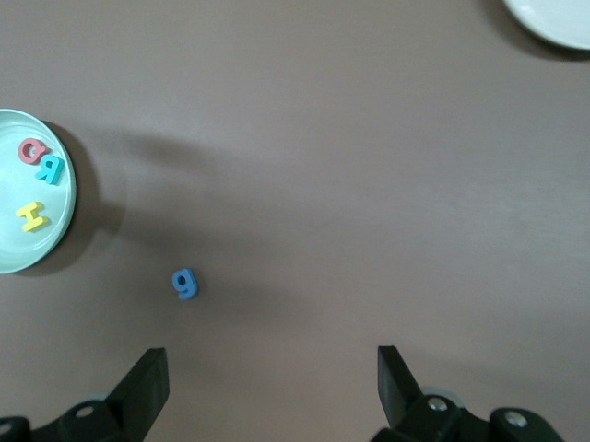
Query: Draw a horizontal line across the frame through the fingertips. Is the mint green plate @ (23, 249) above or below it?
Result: above
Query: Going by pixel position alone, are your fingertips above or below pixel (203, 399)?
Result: above
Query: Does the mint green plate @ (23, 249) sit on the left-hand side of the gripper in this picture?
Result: yep
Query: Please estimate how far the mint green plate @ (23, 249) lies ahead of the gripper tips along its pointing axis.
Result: about 0.273 metres
